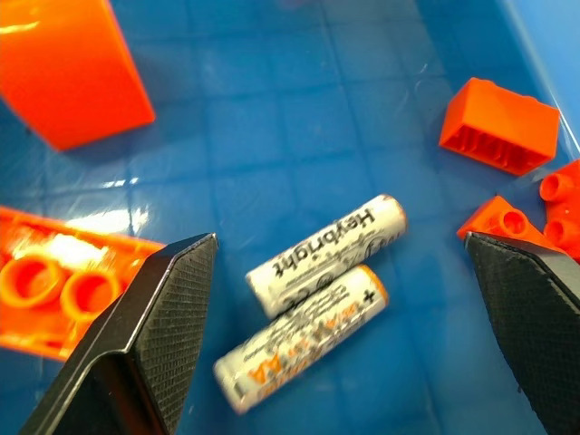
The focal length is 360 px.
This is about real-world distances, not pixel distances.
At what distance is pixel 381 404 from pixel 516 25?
6.60 inches

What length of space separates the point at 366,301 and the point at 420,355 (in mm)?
28

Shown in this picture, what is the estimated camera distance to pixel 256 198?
0.120m

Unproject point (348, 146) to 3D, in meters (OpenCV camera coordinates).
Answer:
(0.023, -0.026, 0.131)

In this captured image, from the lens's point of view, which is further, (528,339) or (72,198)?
(72,198)

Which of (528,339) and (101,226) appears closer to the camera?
(528,339)

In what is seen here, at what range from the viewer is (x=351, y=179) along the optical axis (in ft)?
0.415

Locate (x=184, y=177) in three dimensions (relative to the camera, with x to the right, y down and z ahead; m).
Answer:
(-0.033, -0.013, 0.118)

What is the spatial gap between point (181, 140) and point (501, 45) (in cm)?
14.2

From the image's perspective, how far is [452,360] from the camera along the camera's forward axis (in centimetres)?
10.9

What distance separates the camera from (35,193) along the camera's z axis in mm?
108

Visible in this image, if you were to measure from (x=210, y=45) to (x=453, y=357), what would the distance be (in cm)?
13.9

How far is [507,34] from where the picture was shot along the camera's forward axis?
0.156m

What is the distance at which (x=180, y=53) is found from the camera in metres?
0.133

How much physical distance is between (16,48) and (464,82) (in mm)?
151

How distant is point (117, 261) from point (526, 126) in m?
0.138

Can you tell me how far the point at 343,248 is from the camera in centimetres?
10.5

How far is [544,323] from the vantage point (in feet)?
0.224

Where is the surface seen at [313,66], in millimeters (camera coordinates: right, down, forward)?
(11, -59, 140)

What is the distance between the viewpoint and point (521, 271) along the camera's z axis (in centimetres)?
7.6

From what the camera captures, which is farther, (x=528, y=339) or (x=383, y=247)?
(x=383, y=247)
